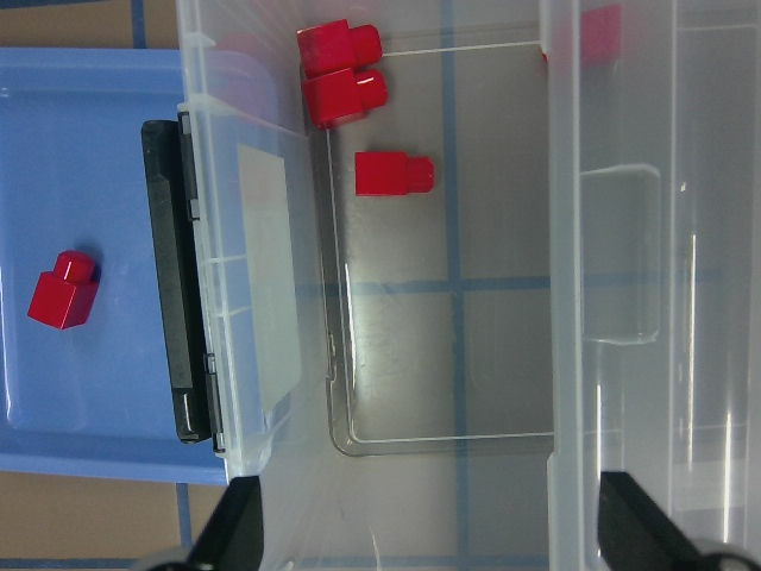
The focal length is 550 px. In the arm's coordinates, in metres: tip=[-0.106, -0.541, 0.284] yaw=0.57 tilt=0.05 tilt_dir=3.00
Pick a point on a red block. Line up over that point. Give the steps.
Red block: at (64, 294)
Spot straight below the gripper: (416, 331)
Gap right in the picture ≈ -0.269 m
Gap up in the picture ≈ 0.037 m
Picture right, in the arm's axes = (cos(yaw), sin(yaw)) = (cos(0.57), sin(0.57)) = (0.842, 0.540)
Picture up, in the arm's axes = (-sin(yaw), cos(yaw)) = (-0.540, 0.842)
Move = gap right · picture right + gap up · picture up = -0.269 · (0.842, 0.540) + 0.037 · (-0.540, 0.842) = (-0.246, -0.114) m
Target = tip + move = (-0.106, -0.541) + (-0.246, -0.114) = (-0.352, -0.655) m
Distance to move = √((-0.246)² + (-0.114)²) = 0.271 m
Lined up already (within 0.02 m)? 0.271 ≥ 0.02, so no
